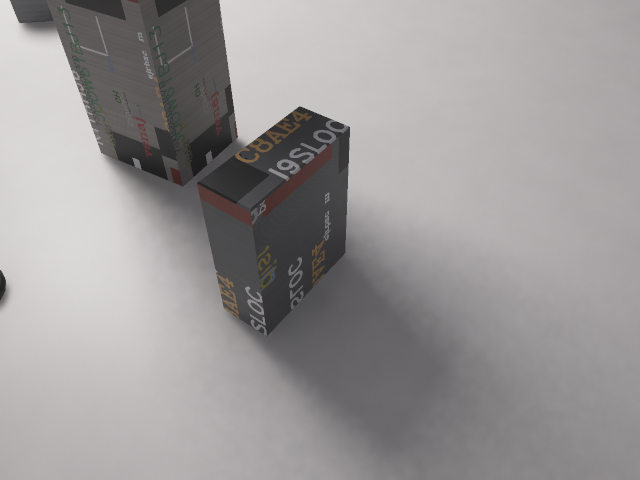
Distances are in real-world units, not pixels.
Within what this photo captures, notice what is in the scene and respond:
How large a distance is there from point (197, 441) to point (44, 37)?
42.3cm

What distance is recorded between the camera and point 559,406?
10.29 inches

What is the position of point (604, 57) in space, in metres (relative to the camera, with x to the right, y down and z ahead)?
(0.241, -0.155, 0.480)

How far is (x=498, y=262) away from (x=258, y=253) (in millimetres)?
150

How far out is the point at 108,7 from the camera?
0.293 metres

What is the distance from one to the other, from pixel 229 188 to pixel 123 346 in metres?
0.110

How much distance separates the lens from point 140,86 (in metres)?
0.322

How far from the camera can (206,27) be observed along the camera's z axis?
0.331m

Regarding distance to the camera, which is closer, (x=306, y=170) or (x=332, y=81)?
(x=306, y=170)

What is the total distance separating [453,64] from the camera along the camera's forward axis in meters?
0.473

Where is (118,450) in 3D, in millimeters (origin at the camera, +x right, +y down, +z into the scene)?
(-89, 92, 248)

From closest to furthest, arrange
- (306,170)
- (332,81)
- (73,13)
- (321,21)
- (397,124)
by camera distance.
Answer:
(306,170) < (73,13) < (397,124) < (332,81) < (321,21)

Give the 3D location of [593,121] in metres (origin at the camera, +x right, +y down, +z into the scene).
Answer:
(0.201, -0.087, 0.416)

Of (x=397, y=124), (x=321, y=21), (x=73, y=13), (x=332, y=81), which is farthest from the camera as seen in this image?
(x=321, y=21)

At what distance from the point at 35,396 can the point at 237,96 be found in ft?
0.869

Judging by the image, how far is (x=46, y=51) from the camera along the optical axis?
1.617 ft

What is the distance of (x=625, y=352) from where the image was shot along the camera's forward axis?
0.281 meters

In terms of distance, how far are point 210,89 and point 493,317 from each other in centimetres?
21.8

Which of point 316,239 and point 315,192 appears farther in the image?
point 316,239

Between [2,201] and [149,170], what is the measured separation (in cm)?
9.3

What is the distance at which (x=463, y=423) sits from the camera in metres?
0.256

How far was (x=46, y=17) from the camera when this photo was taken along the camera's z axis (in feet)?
1.736

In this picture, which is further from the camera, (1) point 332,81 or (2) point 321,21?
(2) point 321,21
